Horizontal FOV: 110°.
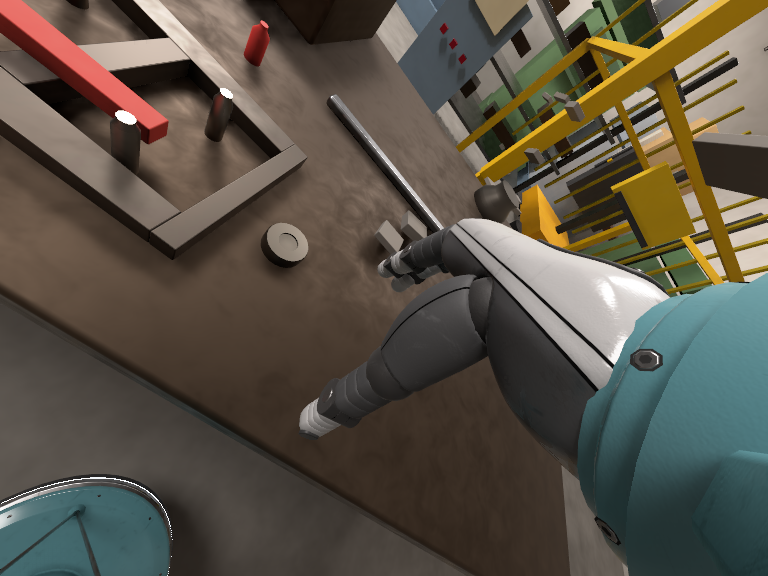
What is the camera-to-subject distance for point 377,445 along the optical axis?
493mm

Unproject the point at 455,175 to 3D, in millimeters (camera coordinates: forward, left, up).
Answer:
(1210, -321, 506)

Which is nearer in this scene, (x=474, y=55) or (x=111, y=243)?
(x=111, y=243)

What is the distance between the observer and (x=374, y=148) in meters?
0.777

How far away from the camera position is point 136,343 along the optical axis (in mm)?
324

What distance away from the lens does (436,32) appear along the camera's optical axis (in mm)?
2274

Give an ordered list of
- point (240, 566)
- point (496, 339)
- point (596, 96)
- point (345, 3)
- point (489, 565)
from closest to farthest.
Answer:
1. point (496, 339)
2. point (489, 565)
3. point (345, 3)
4. point (240, 566)
5. point (596, 96)

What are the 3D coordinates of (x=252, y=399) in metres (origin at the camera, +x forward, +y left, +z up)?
(0.386, 0.188, -0.160)

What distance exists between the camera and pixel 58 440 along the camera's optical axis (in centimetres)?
78.2

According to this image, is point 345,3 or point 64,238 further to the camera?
point 345,3

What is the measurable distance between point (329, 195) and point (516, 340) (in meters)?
0.632

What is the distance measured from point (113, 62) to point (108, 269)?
0.999ft

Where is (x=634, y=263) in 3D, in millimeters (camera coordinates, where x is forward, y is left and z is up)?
(3924, -3650, 357)

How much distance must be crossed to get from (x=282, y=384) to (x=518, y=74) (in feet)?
21.281

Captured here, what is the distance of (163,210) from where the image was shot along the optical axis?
0.360 meters

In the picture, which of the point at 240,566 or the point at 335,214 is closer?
the point at 335,214

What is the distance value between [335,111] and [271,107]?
0.199m

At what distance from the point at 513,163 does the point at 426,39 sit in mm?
1668

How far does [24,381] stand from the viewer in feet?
2.551

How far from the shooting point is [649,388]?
1.61 inches

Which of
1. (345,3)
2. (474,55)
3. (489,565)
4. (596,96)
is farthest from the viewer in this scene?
(474,55)

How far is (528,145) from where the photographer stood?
1.470m

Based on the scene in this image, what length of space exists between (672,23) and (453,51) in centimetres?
569.8
